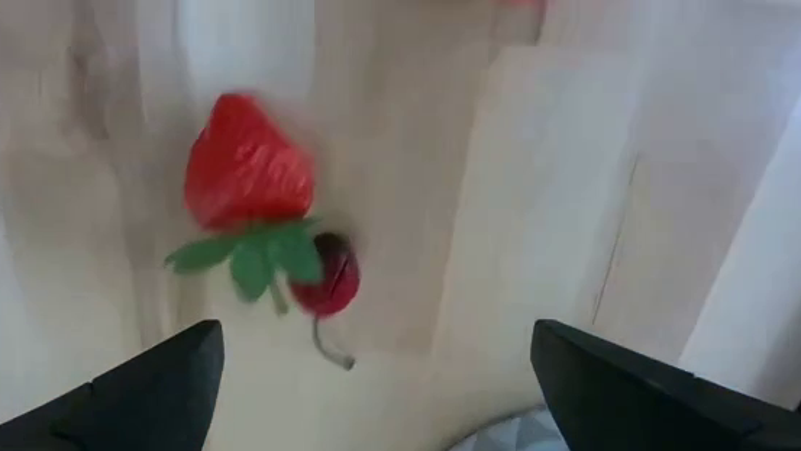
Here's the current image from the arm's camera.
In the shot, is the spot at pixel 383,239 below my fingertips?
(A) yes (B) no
B
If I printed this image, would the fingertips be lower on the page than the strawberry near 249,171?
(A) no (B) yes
B
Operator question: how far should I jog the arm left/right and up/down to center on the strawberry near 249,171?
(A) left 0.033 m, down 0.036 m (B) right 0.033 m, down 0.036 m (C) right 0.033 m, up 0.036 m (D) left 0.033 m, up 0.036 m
D
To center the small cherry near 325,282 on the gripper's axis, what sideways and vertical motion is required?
Left 0.017 m, up 0.002 m.
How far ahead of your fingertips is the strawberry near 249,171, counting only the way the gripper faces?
0.014 m.
